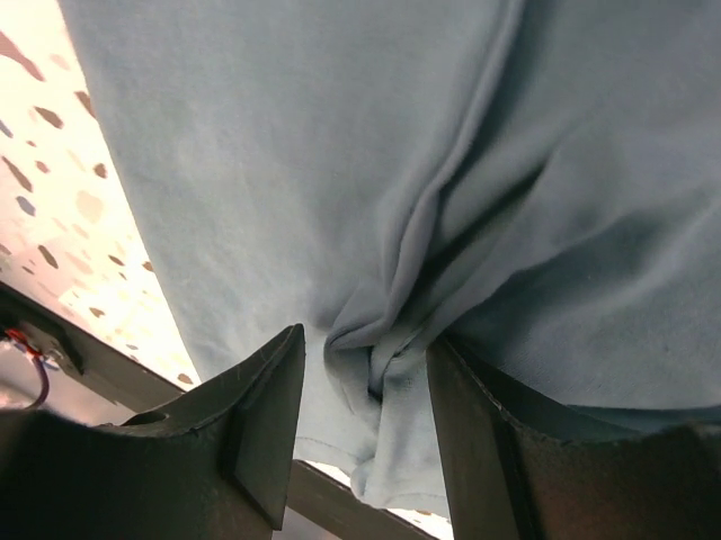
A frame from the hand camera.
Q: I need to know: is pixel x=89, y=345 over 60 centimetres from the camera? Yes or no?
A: No.
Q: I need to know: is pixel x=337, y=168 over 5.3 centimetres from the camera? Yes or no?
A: Yes.
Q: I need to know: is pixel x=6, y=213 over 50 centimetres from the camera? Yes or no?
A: No.
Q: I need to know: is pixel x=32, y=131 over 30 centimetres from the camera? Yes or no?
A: No.
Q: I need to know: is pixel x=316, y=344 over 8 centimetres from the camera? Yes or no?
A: Yes.
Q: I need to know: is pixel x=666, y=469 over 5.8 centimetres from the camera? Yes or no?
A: No.
